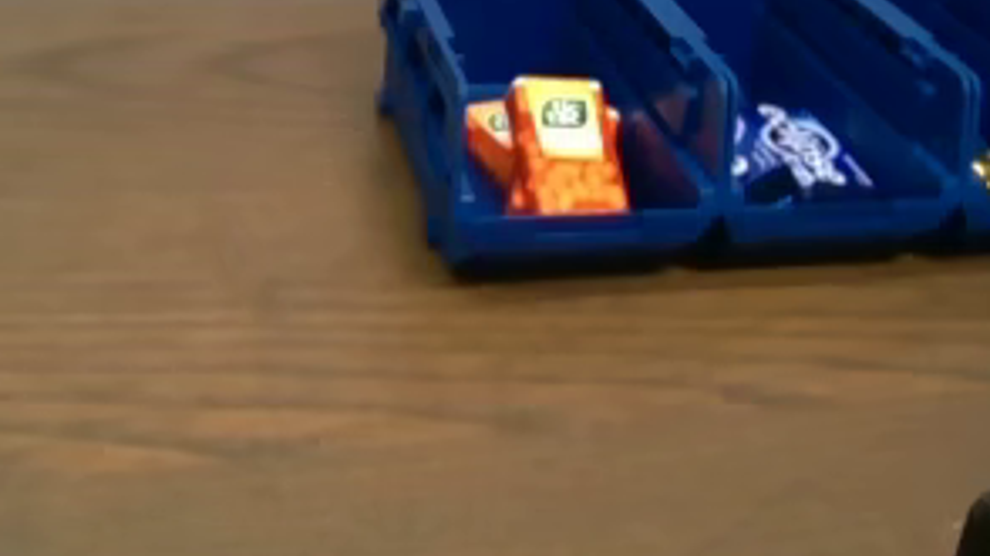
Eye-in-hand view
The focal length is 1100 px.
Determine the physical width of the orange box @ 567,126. Roughly 1.6 in.
